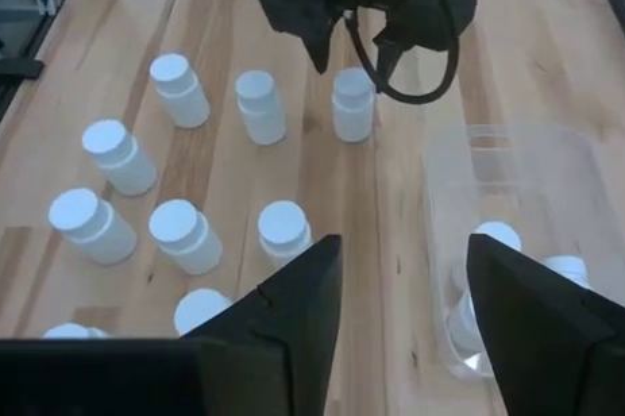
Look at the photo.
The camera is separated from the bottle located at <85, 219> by 32.8 centimeters.
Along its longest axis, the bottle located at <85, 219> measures 7.6 centimeters.
